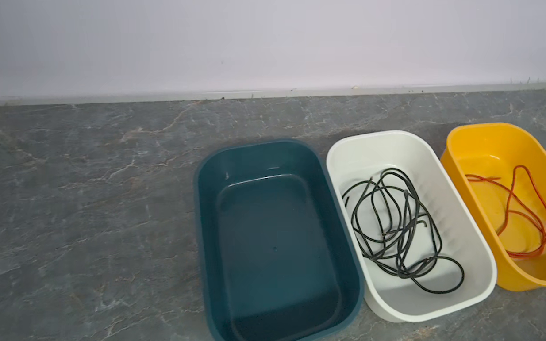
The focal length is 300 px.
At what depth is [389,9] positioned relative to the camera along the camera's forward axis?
499 mm

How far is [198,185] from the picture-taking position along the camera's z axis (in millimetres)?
381

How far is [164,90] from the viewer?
1.925 ft

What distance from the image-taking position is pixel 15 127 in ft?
1.739

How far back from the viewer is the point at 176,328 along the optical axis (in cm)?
34.9

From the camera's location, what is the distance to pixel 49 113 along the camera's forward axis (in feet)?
1.792

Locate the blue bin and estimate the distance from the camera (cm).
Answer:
(277, 255), 38.8 cm

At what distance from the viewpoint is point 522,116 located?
53.9 cm

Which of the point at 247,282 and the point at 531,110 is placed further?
the point at 531,110

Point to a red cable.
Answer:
(532, 214)

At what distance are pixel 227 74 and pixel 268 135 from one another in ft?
0.461

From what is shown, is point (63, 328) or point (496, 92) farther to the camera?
point (496, 92)

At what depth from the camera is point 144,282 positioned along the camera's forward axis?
0.382 m

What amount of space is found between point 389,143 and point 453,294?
217 millimetres

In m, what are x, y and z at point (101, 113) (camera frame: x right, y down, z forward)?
(-0.268, -0.083, 0.546)

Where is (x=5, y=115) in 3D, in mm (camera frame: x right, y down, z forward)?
(-397, -74, 542)

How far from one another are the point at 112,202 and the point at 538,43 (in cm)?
82.5

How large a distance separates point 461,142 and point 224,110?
0.403 metres

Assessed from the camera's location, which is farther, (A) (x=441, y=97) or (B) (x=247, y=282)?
(A) (x=441, y=97)
